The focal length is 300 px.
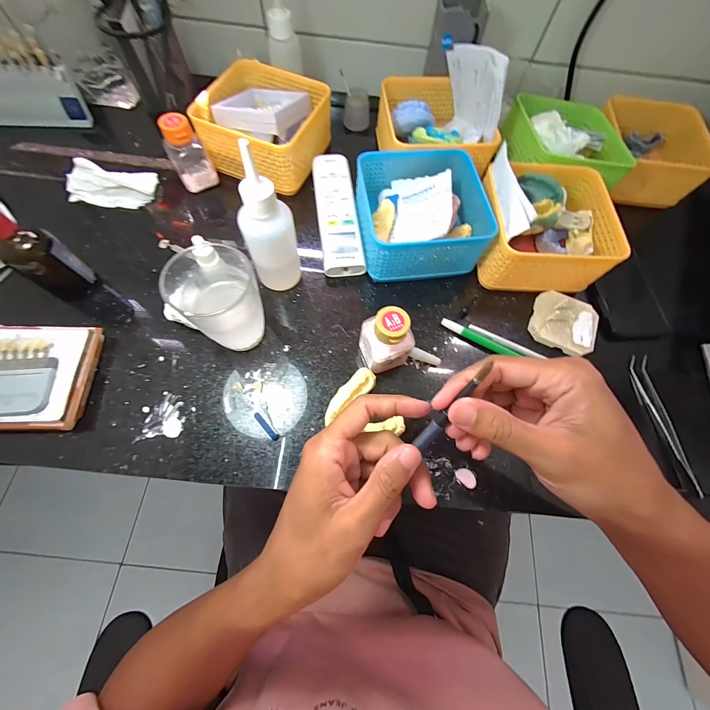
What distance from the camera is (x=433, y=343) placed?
0.325m

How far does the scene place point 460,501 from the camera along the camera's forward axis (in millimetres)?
270

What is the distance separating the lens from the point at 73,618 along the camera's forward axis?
1.068 metres

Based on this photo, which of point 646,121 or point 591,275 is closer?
point 591,275

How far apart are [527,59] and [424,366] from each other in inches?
20.17

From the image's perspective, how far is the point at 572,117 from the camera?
41.8 cm

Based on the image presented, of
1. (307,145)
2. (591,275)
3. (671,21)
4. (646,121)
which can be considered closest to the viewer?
(591,275)

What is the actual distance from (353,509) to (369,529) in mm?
14

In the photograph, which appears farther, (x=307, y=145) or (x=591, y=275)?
(x=307, y=145)

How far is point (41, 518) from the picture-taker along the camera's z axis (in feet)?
3.287

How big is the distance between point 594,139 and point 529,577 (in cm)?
110.1

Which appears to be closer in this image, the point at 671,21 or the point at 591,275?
the point at 591,275

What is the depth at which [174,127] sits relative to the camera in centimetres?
32.3

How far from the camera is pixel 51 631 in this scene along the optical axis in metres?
1.011

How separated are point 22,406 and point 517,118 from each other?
60.8 cm

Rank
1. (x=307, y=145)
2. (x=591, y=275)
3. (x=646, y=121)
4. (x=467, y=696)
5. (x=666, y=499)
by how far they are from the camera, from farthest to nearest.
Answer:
(x=646, y=121) → (x=307, y=145) → (x=591, y=275) → (x=467, y=696) → (x=666, y=499)

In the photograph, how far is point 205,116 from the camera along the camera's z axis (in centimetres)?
36.4

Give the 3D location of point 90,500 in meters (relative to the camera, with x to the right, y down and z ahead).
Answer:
(-0.981, 0.538, 1.121)

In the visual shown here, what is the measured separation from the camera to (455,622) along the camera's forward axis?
0.388 meters

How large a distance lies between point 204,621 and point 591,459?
10.14 inches

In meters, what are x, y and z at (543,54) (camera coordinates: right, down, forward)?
(0.276, -0.441, 0.445)

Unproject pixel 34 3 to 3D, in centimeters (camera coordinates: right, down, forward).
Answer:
(-37.1, -40.7, 35.1)

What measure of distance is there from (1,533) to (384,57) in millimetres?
1567
